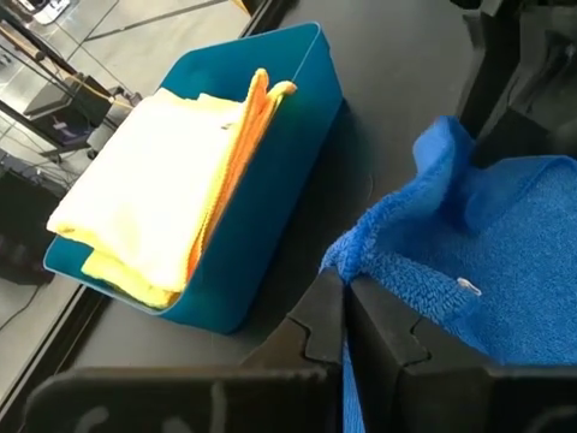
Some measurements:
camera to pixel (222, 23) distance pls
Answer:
Roughly 3007 mm from the viewpoint.
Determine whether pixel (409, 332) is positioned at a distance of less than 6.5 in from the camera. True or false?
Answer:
true
